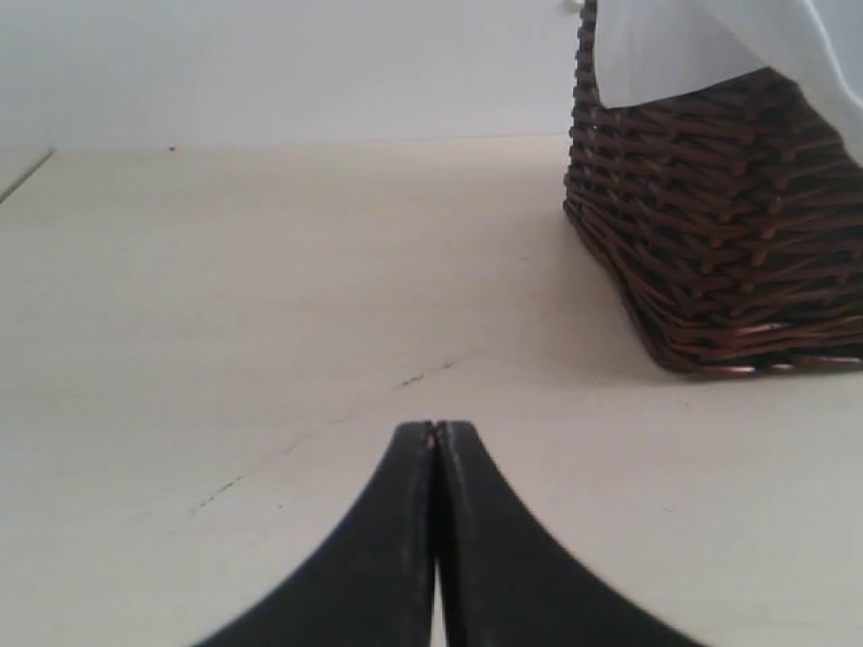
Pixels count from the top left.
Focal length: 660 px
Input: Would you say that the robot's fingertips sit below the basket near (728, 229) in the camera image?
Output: yes
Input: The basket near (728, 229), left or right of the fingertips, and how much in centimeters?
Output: right by 15.3
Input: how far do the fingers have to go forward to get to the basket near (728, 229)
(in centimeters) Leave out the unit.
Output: 23.4
